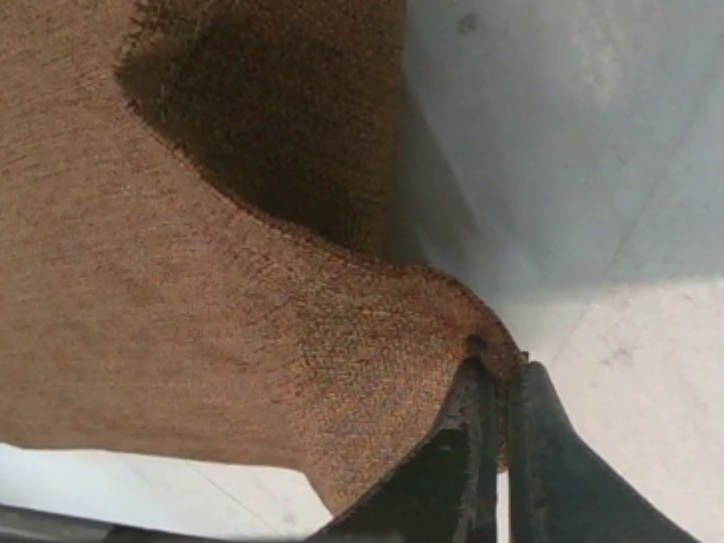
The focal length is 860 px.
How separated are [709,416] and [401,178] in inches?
2.89

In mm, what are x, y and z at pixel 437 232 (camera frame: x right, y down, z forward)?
(14, -7, 159)

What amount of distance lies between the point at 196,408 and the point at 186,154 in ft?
0.434

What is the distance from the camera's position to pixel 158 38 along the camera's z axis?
133mm

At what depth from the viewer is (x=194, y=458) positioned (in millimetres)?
294

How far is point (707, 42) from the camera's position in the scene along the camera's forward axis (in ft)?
0.350

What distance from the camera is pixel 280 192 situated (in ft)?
0.491

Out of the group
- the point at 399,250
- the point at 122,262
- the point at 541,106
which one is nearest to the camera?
the point at 541,106

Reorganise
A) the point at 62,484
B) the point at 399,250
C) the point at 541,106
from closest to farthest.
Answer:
the point at 541,106 → the point at 399,250 → the point at 62,484

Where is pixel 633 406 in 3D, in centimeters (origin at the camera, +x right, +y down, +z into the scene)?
(5.4, 2.7, 16.5)

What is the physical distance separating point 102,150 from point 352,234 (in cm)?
6.5

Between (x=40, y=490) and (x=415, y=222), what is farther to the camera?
(x=40, y=490)

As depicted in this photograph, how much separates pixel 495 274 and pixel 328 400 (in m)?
0.046

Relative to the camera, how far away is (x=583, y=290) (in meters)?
0.150

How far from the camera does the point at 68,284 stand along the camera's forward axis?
244mm

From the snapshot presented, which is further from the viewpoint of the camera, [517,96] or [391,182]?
[391,182]

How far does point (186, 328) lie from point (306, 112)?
0.337 feet

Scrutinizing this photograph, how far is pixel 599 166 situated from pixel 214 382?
0.476 feet

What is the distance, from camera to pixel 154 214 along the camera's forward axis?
0.650 feet

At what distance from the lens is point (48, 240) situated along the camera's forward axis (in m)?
0.232

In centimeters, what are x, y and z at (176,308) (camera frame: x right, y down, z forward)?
(-4.4, 0.9, 22.3)

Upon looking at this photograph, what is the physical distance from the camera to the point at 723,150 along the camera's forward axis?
116 mm

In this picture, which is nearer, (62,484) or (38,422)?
(38,422)
